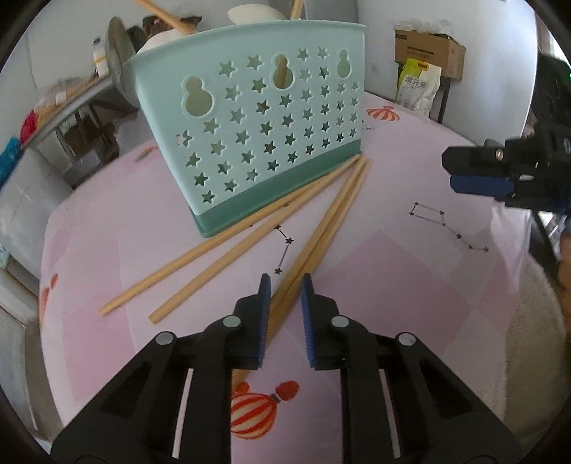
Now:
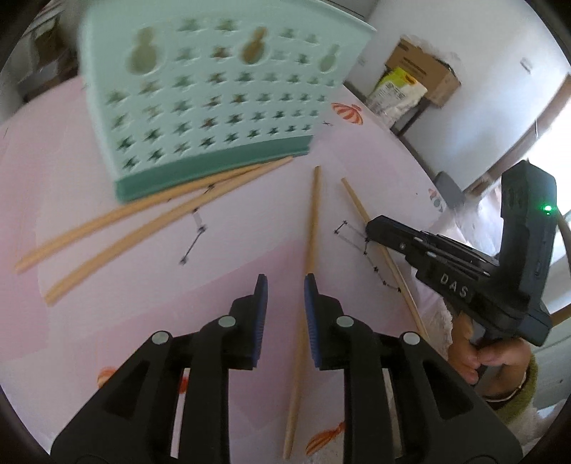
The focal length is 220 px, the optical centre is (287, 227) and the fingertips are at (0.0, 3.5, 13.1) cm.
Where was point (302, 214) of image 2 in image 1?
[376, 206]
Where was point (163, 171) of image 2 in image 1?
[240, 199]
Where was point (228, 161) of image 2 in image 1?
[296, 179]
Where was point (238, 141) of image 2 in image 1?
[299, 158]
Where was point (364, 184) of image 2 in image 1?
[422, 168]
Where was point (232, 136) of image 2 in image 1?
[293, 155]
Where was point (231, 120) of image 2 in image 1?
[287, 141]
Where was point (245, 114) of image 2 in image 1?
[296, 133]
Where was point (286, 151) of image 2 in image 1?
[344, 159]
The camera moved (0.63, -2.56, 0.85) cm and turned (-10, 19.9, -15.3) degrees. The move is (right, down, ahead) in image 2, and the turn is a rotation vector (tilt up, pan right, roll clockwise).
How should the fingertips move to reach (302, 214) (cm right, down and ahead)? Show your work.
In image 1: (376, 206)
Lens distortion: small
With the camera's turn undone = (376, 206) rotated by (10, -19.9, 15.3) degrees = (304, 183)
Shift in y = 183 - 214 = -31 px
Pixels from centre = 183 - 227 = -44 px
Depth = (focal length · move down - pixels from centre · move ahead) / shift = (220 · (-2.56) - (-44) · 0.85) / (-31) = (-563.2 - (-37.4)) / (-31) = -525.8 / (-31) = 17.0 cm
Right of the camera = (x - centre x) · depth / focal length = (302 - 287) · 17.0 / 220 = 1.2 cm
Down from the camera = (y - centre y) · depth / focal length = (214 - 227) · 17.0 / 220 = -1.0 cm
From the fingertips = (right, down, depth) - fingertips = (1.2, -1.0, 17.0) - (0.0, 3.5, 13.1) = (1.2, -4.5, 3.9) cm
Would the fingertips close on that exact spot? no
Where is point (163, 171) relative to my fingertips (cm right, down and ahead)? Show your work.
In image 1: (240, 199)
Lens distortion: too large to triangulate
Estimated depth ≈ 13.3 cm
Right of the camera ≈ -8.7 cm
Down from the camera ≈ -3.9 cm
From the fingertips = (right, down, depth) - fingertips = (-8.7, -3.9, 13.3) - (0.0, 3.5, 13.1) = (-8.7, -7.4, 0.2) cm
Would the fingertips close on that exact spot? no
